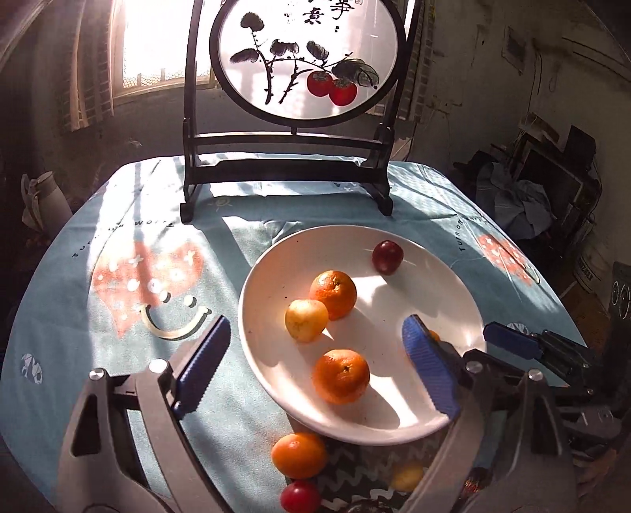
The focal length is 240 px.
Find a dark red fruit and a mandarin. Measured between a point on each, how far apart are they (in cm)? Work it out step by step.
Dark red fruit: pixel (387, 257), depth ≈ 28.2 cm
Mandarin: pixel (333, 289), depth ≈ 21.8 cm
Gap across the image ≈ 7.5 cm
Depth gap = 28.2 - 21.8 = 6.4 cm
Total distance = sqrt(gap across the image^2 + depth gap^2) = sqrt(7.5^2 + 6.4^2) = 9.9 cm
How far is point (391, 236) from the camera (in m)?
0.315
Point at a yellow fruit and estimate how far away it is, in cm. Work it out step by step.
Location: (306, 320)
Edge pixels: (284, 321), (328, 321)
Span in pixels = 328 - 284 = 44 px
Actual span ≈ 3.8 cm
Distance = focal length * actual span / span in pixels = 240 * 3.8 / 44 = 20.7 cm
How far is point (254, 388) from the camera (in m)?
0.178
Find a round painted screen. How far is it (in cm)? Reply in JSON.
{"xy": [304, 59], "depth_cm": 28.5}
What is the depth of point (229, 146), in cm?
82.1
